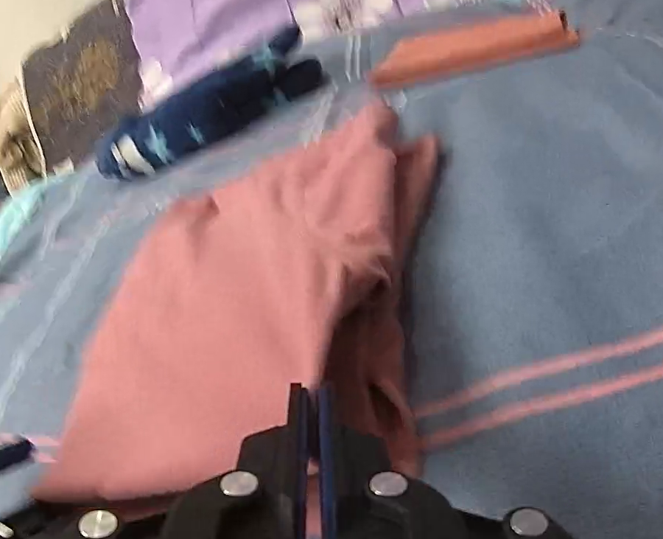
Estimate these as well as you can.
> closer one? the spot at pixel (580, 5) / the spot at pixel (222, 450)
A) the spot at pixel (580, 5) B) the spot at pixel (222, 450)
B) the spot at pixel (222, 450)
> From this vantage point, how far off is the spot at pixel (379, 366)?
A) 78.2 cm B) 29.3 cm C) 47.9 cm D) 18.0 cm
D) 18.0 cm
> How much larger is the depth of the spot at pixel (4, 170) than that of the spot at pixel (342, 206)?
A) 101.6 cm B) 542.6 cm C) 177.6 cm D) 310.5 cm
A) 101.6 cm
